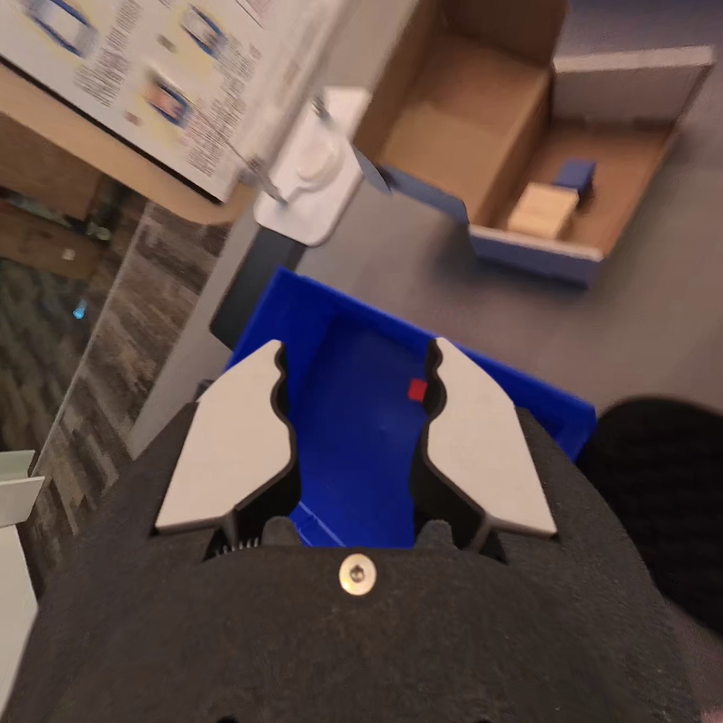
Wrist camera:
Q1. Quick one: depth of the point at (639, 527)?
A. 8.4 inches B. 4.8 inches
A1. A.

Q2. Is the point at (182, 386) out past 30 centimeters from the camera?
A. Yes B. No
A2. A.

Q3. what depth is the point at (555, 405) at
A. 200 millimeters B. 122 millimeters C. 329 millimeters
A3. A.

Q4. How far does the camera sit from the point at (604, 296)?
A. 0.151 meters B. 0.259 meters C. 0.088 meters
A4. B.

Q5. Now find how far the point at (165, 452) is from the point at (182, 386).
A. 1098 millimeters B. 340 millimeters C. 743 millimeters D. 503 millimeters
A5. D.

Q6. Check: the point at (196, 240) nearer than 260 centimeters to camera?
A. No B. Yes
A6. B.

